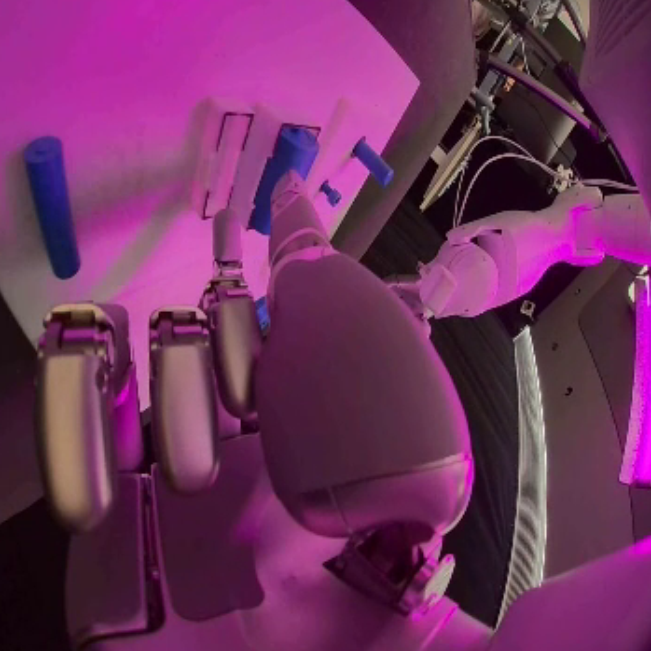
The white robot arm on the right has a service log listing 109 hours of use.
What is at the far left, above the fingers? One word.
Cylinder
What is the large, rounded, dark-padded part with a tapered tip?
It is the robot hand's thumb.
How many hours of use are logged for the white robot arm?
The white robot arm has 109 hours of use logged.
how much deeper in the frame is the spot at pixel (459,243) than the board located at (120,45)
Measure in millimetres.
317 mm
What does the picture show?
A robotic hand reaches toward blue pieces on a pale surface under pink-purple light, with another robot arm at the right.
